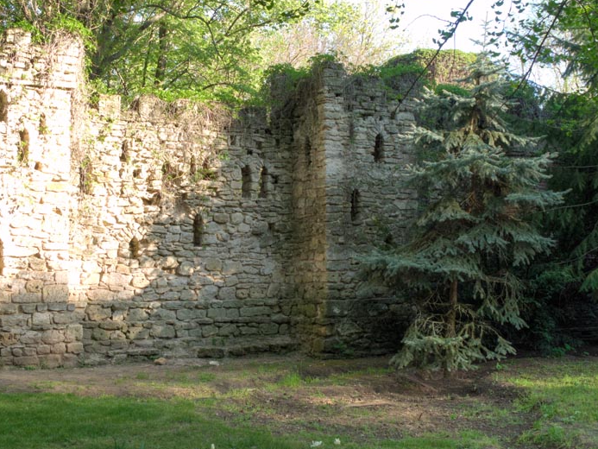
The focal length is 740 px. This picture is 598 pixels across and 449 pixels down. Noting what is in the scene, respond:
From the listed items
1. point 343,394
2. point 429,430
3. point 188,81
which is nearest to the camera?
point 429,430

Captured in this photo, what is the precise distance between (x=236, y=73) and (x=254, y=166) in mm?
6274

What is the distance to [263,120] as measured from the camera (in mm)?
13719

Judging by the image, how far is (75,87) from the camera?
11532 millimetres

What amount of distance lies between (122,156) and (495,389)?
6.99 metres

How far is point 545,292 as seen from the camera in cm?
1252

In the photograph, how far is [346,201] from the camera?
13.0m

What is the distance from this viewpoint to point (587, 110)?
11293mm

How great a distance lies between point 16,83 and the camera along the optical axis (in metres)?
11.1

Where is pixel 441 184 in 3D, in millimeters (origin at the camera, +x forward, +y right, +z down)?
(12413, 2376, -675)

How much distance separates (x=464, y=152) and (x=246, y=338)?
518cm

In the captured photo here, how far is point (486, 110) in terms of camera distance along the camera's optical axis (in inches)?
446

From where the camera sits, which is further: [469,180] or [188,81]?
[188,81]

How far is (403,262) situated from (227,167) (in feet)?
13.7

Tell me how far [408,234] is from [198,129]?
414cm

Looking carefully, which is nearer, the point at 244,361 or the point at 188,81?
the point at 244,361

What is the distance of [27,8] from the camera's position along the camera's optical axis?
1207 centimetres

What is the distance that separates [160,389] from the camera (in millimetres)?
9671

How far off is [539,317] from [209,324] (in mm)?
5628

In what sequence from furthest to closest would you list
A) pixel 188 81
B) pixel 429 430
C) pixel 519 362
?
pixel 188 81 > pixel 519 362 > pixel 429 430

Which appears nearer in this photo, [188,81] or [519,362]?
[519,362]

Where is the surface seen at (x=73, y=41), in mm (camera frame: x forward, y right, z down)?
(11532, -3564, -2886)

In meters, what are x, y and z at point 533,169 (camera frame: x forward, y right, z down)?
(10.79, 3.40, -0.80)
